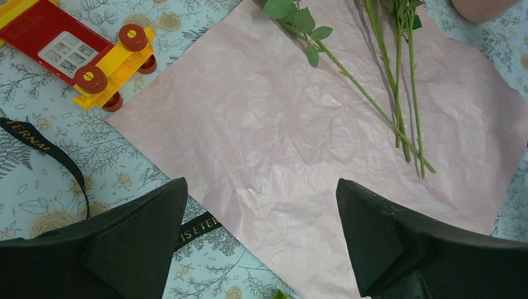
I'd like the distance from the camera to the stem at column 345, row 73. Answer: ~401 mm
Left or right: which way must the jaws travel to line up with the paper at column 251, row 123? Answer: left
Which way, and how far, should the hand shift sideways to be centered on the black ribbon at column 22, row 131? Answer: 260 mm left
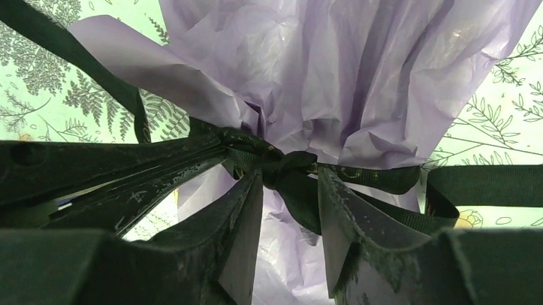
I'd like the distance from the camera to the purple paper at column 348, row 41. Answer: ~150 mm
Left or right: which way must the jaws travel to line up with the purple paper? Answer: right
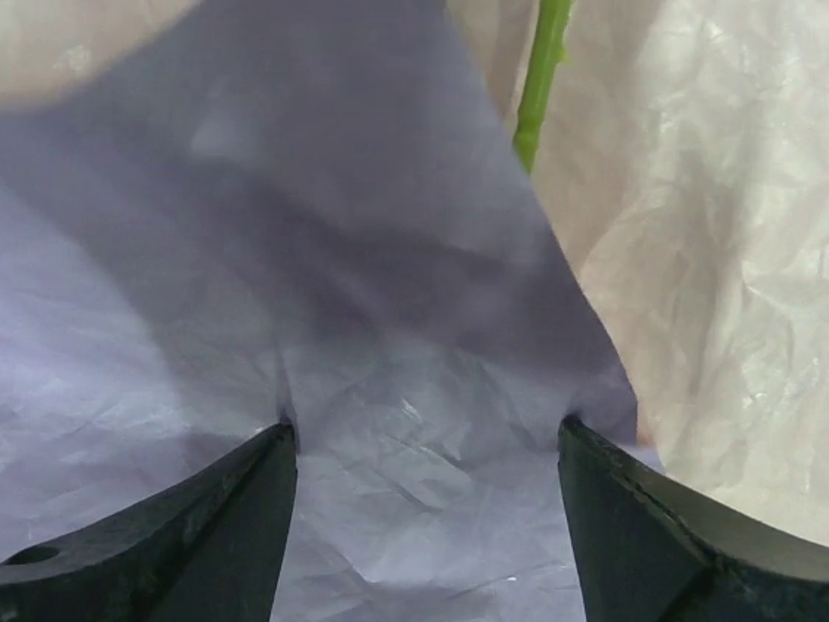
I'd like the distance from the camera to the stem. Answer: ~116 mm
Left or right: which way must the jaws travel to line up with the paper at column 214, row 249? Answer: left
